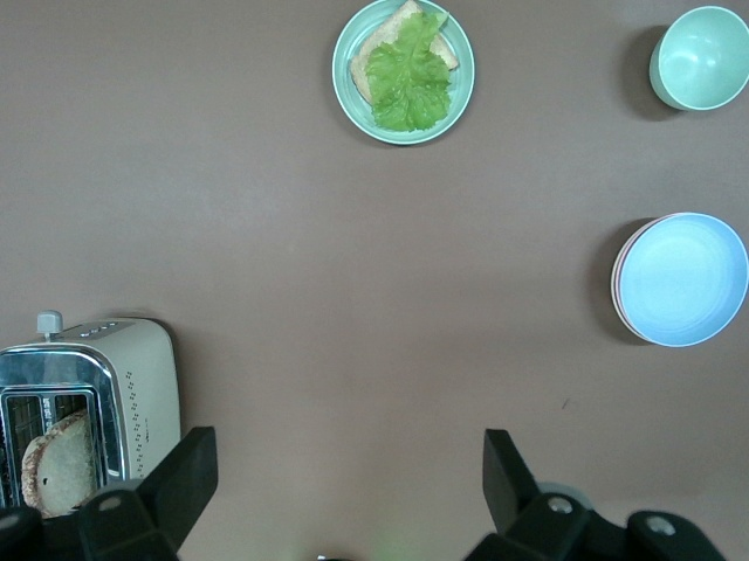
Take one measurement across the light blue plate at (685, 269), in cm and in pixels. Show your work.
True size: about 19.9 cm
Edges: (683, 213), (683, 345)
Size in pixels = 345 - 213 = 132 px
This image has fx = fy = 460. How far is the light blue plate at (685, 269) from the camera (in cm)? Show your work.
Depth = focal length * true size / size in pixels = 460 * 19.9 / 132 = 69.3 cm
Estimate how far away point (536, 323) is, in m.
0.70
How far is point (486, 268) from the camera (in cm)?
68.7
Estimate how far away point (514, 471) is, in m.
0.12
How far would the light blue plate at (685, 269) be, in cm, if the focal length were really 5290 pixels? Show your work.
Depth = focal length * true size / size in pixels = 5290 * 19.9 / 132 = 797.5 cm
